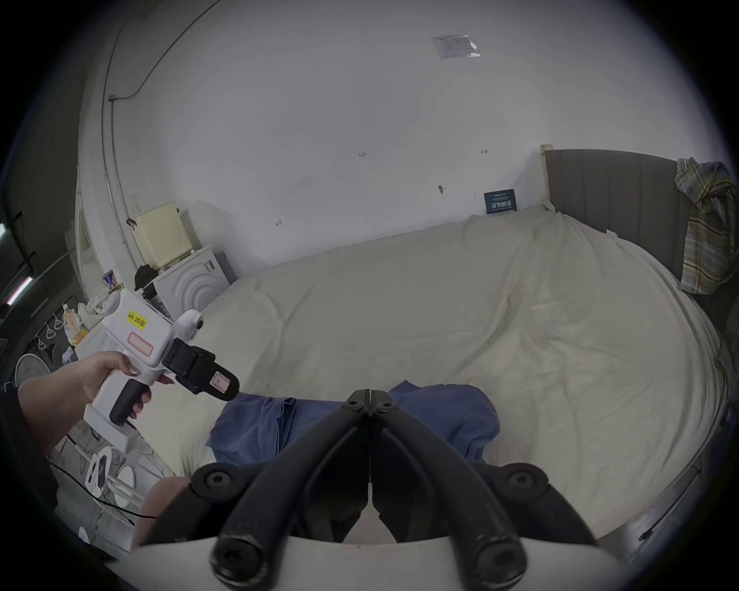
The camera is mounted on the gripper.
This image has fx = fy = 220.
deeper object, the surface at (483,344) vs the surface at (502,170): The surface at (502,170)
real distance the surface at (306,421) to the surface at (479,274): 502 mm
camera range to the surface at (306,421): 301 mm
